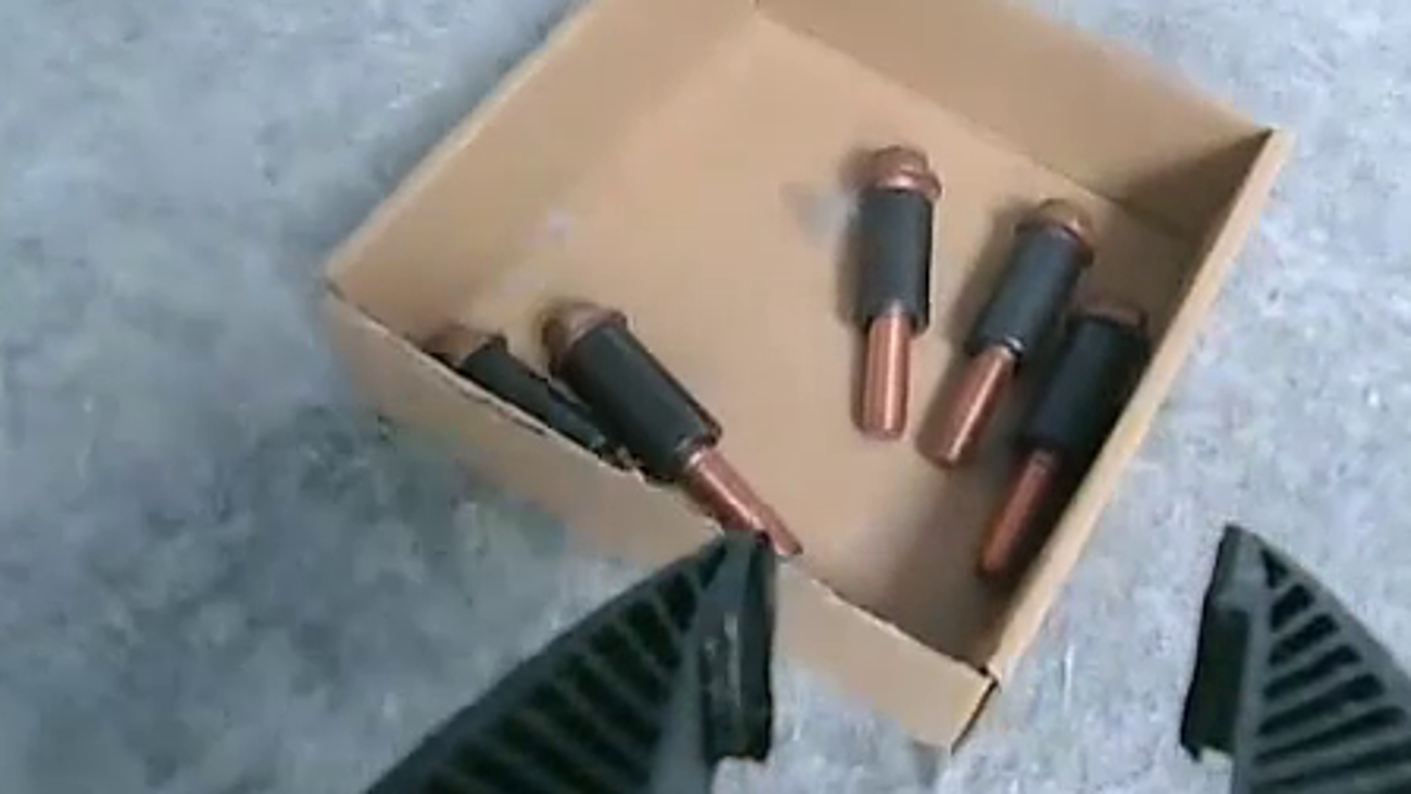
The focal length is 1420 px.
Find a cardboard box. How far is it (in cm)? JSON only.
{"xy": [650, 168], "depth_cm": 37.0}
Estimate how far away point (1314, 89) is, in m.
0.423
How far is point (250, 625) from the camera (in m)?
0.288
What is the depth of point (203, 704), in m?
0.278
